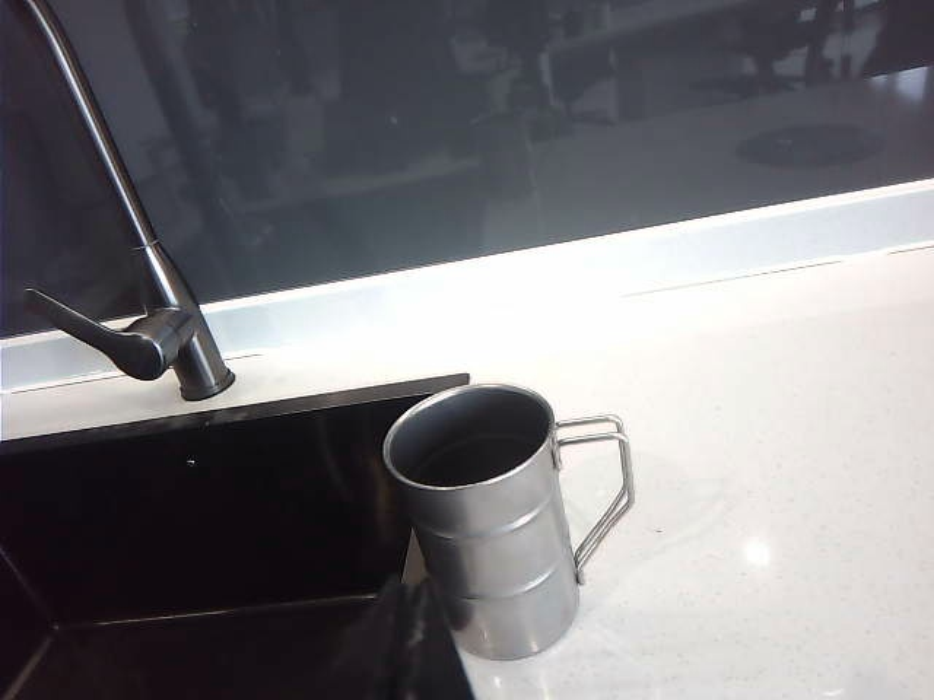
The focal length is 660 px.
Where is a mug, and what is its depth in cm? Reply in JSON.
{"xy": [472, 455], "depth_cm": 32.6}
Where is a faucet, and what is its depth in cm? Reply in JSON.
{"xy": [170, 336], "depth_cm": 54.2}
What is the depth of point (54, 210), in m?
0.614
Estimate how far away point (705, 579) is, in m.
0.322
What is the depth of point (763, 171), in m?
0.570
